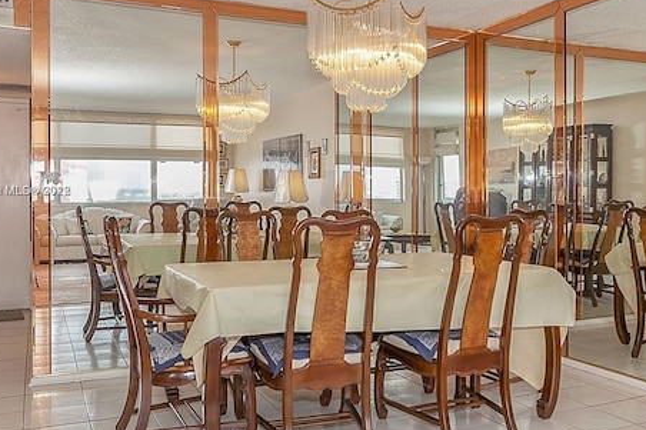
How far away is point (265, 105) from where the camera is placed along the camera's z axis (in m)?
5.08

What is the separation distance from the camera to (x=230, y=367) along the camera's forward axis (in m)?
3.06

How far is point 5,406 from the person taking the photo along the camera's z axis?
390cm

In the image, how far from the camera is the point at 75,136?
4570 mm

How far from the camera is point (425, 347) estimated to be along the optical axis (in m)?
3.27

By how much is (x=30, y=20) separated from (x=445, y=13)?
294 cm

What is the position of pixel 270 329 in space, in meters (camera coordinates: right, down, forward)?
(-0.23, 0.50, 3.05)

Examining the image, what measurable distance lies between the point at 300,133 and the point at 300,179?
360mm

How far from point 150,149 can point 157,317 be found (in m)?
2.12

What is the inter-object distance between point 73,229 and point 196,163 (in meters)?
0.92

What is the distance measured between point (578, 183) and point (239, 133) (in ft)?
7.95

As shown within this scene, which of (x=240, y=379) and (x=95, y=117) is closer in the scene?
(x=240, y=379)

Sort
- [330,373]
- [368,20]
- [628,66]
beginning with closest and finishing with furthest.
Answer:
1. [330,373]
2. [368,20]
3. [628,66]

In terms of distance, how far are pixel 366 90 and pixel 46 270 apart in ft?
7.80

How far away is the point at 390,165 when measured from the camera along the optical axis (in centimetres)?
572

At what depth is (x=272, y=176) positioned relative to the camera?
205 inches

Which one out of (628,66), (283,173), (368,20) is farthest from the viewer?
(283,173)

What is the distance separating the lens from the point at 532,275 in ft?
11.5

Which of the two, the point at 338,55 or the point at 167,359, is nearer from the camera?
the point at 167,359

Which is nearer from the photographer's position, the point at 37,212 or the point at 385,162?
the point at 37,212

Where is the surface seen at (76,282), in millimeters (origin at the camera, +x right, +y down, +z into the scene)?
(-1682, 457, 4761)

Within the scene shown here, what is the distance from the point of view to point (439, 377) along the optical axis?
319 cm

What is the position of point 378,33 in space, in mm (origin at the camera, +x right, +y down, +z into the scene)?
(294, -968, 3621)
